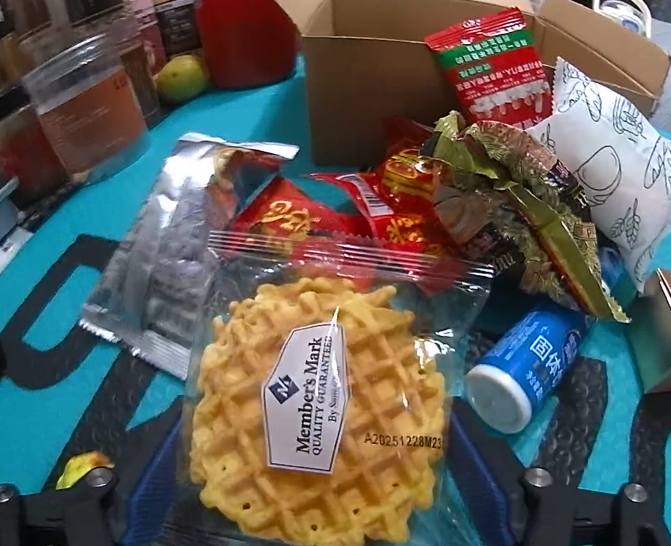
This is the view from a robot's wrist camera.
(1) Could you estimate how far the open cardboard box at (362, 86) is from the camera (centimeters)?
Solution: 19 cm
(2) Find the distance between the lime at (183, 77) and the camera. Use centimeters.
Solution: 32 cm
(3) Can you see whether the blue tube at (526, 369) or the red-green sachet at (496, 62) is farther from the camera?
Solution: the red-green sachet
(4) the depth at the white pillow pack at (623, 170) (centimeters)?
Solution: 12 cm
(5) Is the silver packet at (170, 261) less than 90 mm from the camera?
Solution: no
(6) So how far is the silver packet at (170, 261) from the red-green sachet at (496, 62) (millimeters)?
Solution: 179 mm
